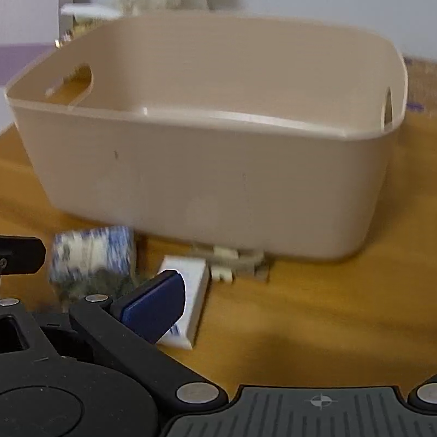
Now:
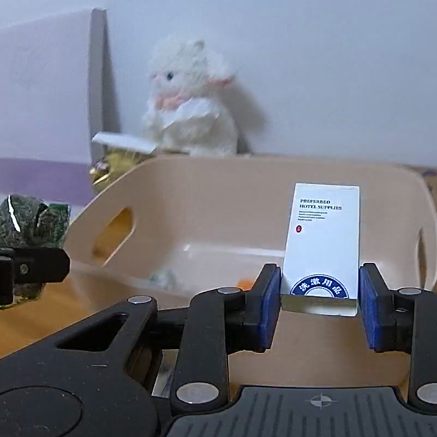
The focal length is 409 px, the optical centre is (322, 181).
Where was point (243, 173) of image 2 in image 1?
[204, 31]
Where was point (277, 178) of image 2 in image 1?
[240, 35]
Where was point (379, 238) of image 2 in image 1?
[347, 102]
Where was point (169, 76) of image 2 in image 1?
out of view
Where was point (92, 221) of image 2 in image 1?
[47, 73]
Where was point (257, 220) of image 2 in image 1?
[218, 81]
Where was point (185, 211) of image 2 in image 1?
[145, 73]
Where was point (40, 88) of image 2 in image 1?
out of view
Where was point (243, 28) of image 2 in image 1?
out of view
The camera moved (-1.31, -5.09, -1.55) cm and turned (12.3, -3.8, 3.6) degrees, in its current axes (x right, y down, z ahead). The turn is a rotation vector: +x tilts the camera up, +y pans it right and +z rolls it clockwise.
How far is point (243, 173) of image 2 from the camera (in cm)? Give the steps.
Same point in image 1: (204, 31)
Lens distortion: too large to triangulate
Estimated depth ≈ 42.5 cm
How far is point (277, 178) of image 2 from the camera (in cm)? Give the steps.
Same point in image 1: (240, 35)
Lens distortion: too large to triangulate
Estimated depth ≈ 42.2 cm
